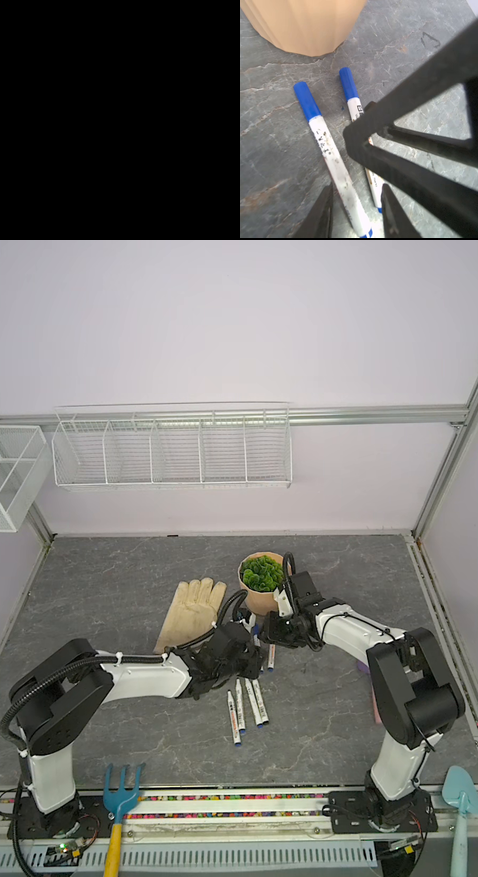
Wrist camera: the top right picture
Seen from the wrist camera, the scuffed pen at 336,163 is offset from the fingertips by 14 millimeters to the left.
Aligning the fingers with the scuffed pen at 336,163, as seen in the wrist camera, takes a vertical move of 5 millimeters up.
